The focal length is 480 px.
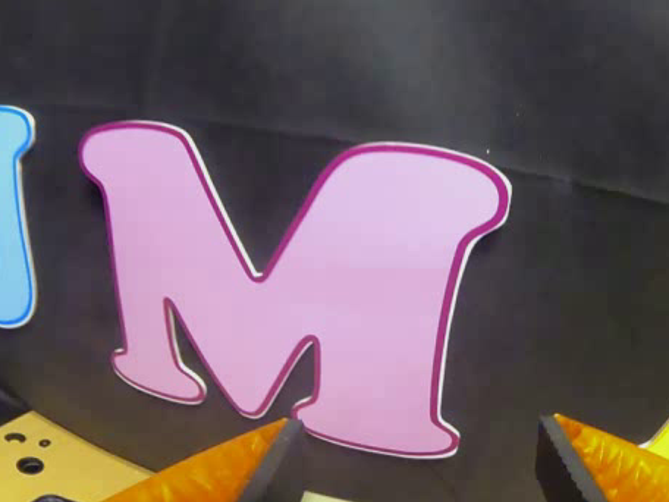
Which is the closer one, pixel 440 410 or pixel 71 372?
pixel 440 410

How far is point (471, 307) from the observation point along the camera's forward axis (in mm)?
312

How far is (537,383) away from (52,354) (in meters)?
0.57

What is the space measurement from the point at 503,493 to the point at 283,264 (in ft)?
1.06

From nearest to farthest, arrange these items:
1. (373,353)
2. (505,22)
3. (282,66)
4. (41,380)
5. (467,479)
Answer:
(505,22) → (282,66) → (373,353) → (467,479) → (41,380)

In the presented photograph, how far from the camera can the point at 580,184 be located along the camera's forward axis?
0.857 ft

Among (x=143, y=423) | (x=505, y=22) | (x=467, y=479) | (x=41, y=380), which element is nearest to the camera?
(x=505, y=22)

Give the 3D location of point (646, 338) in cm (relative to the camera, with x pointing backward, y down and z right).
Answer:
(-27.9, 7.6, 21.9)

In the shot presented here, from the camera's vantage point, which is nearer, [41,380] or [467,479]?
[467,479]

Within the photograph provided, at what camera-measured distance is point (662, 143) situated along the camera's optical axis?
0.23m

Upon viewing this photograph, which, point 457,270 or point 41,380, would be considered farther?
point 41,380

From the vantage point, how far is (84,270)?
1.401 ft

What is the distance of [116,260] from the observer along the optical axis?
1.323 feet

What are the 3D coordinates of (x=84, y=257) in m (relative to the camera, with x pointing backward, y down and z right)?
(-0.420, 0.011, -0.250)

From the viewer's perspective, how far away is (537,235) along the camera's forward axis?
0.28m

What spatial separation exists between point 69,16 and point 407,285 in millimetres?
408

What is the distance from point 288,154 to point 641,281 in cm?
26.2

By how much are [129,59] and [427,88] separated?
24.6 cm

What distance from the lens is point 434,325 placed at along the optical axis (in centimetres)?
32.5

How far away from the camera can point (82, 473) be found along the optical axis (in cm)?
65.7

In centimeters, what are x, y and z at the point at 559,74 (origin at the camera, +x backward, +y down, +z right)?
(-24.4, -12.3, 13.3)

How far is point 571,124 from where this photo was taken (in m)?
0.25

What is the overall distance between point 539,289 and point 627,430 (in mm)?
179
